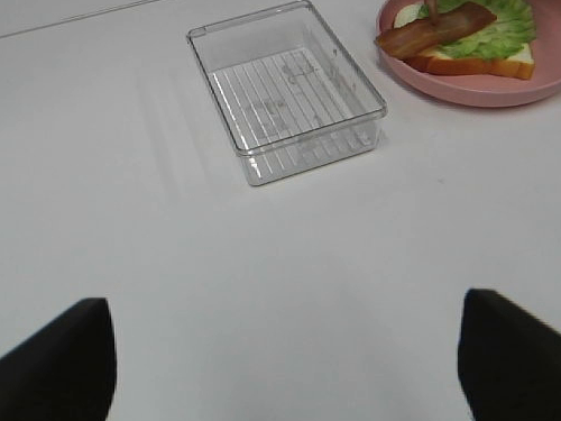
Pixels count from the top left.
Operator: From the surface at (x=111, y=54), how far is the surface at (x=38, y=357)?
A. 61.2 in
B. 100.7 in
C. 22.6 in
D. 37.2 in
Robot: C
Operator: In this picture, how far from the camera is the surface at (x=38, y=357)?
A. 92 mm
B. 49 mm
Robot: A
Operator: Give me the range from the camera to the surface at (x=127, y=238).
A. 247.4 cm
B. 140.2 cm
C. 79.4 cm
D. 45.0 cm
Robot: D
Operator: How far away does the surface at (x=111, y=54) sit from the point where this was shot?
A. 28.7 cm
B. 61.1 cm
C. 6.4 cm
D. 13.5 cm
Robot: B
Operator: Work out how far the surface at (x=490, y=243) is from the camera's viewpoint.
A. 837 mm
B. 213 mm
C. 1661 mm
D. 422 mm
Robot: D
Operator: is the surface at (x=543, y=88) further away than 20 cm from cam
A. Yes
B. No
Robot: A
